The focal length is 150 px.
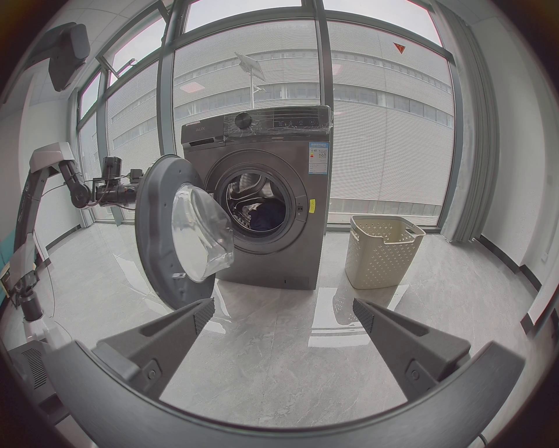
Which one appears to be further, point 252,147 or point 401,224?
point 401,224

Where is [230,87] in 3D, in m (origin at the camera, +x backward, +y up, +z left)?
(-0.979, 1.155, 0.424)

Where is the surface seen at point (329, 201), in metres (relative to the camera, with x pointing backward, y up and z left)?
(-1.305, 0.194, -0.439)

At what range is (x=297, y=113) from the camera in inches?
16.98

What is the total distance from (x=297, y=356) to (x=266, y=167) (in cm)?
73.1

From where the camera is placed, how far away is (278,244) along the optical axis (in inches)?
26.28

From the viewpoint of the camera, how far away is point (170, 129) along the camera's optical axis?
114.0cm

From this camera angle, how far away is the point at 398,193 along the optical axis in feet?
3.856

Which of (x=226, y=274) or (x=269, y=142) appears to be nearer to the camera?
(x=269, y=142)

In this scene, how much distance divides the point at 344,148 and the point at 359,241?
80.9cm

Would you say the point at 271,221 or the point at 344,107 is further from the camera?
the point at 344,107

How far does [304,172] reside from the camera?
0.518 meters

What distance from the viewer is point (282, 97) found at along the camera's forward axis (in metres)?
0.988

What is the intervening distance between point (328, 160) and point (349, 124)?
0.832 m

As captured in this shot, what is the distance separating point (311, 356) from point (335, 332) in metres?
0.149

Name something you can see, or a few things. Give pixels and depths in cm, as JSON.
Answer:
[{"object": "cream perforated plastic laundry basket", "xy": [380, 250], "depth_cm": 62.3}]

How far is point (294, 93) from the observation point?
3.163 ft

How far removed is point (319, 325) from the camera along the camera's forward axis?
58.9 centimetres
